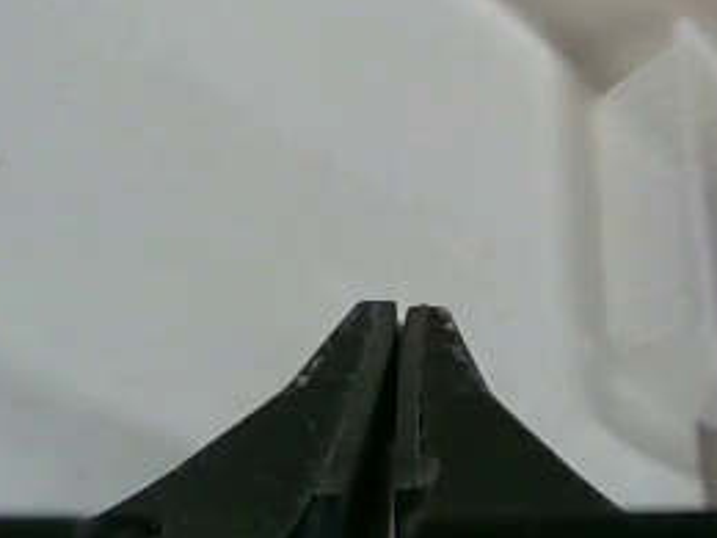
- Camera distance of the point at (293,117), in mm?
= 614
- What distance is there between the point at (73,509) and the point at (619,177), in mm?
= 603
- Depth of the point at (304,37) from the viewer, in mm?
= 641
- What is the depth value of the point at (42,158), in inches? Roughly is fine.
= 19
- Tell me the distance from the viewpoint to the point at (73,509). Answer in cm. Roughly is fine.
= 45
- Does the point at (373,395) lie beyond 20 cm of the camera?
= No.
